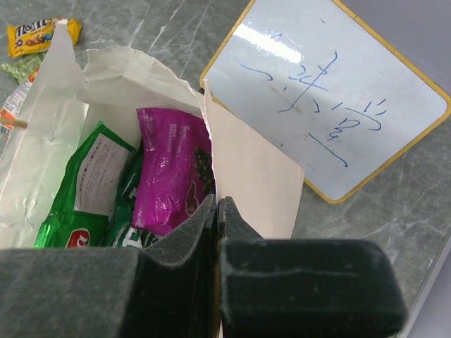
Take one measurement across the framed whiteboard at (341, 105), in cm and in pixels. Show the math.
Actual span ≈ 29.8 cm
Edge pixels: (242, 14), (397, 157)
Span in the image = √((397 - 242)² + (157 - 14)²) = 211 px
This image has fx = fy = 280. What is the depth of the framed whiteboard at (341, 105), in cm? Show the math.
Distance = focal length × actual span / span in the image = 280 × 29.8 / 211 = 39.5 cm
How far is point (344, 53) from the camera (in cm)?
36.7
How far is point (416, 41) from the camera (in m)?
0.448
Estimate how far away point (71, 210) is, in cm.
24.6
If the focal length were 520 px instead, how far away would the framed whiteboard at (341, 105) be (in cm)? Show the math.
Distance = focal length × actual span / span in the image = 520 × 29.8 / 211 = 73.4 cm
